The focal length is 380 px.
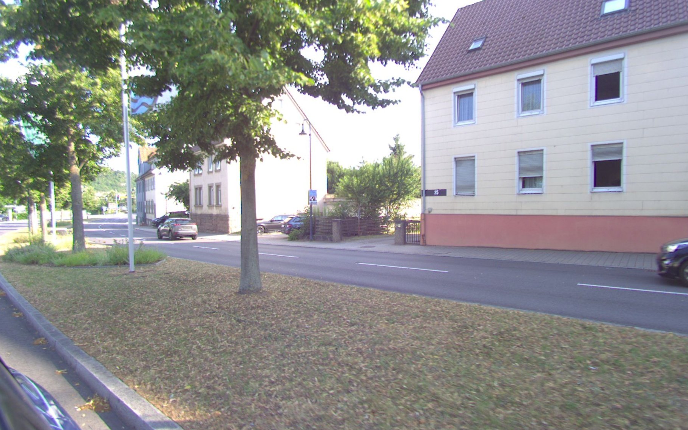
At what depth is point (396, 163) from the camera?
1071 inches

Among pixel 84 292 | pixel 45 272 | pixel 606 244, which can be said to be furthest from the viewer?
pixel 606 244

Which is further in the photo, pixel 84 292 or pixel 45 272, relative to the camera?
pixel 45 272

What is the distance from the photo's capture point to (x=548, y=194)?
13.8 metres

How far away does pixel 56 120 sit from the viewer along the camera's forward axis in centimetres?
1333

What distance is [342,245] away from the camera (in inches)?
770

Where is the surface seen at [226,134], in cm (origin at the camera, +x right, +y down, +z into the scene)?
(-152, -102, 493)

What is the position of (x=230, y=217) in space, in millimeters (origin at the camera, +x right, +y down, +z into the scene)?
(-8868, 204, 29683)

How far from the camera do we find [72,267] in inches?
428

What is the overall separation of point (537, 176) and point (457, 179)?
3040 mm

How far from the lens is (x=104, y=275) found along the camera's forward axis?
9.27 metres

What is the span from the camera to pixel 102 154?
46.7ft

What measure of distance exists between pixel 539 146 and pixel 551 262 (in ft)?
15.3

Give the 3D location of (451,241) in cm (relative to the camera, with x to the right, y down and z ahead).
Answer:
(459, 112, 1618)

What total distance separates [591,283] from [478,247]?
24.6ft

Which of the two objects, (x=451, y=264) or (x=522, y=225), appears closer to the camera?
(x=451, y=264)

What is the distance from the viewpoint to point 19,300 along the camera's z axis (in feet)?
21.8

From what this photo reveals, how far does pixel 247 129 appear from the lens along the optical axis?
467cm

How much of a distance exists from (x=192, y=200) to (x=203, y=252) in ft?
68.0

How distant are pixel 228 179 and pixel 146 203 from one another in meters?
32.3

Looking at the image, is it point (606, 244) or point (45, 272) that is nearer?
point (45, 272)

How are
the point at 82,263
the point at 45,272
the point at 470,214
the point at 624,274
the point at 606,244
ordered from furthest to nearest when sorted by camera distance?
the point at 470,214 → the point at 606,244 → the point at 82,263 → the point at 45,272 → the point at 624,274

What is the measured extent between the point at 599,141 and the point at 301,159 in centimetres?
1231
